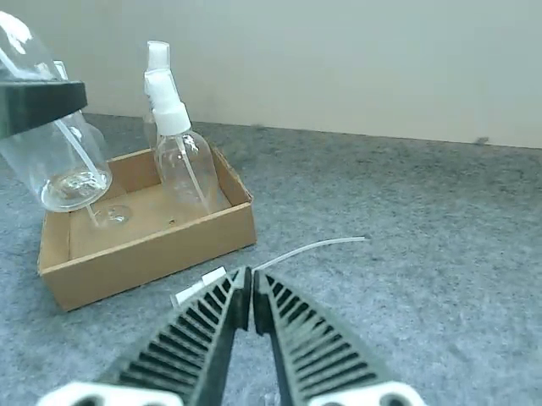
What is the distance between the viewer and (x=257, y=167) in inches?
16.86

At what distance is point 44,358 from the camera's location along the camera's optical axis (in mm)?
249

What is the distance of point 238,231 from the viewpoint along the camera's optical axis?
11.93 inches

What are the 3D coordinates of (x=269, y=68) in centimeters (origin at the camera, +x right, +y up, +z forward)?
(-1.3, 16.6, 46.8)

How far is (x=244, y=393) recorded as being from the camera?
21.7 cm

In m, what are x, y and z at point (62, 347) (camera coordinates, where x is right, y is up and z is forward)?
(-0.146, -0.096, 0.255)

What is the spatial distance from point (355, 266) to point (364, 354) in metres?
0.203

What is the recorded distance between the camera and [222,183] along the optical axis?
384 mm

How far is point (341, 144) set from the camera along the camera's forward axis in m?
0.450

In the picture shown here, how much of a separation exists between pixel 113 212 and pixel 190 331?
1.030 feet

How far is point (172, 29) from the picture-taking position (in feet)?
1.613

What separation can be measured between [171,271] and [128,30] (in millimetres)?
384

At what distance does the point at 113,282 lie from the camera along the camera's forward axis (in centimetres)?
27.9

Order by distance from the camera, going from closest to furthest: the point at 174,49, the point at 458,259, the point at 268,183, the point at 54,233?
the point at 458,259, the point at 54,233, the point at 268,183, the point at 174,49

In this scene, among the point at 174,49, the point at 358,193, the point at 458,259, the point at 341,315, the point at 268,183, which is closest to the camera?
the point at 341,315

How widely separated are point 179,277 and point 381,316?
0.502 feet

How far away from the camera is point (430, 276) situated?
0.272 metres

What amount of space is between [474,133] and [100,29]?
50.7 centimetres

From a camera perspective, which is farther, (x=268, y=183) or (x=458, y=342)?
(x=268, y=183)

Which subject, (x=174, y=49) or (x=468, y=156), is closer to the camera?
(x=468, y=156)

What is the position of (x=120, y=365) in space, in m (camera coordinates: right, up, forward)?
(-0.035, -0.035, 0.083)

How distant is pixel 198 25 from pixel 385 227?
34.3 centimetres

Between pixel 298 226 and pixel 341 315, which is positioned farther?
pixel 298 226
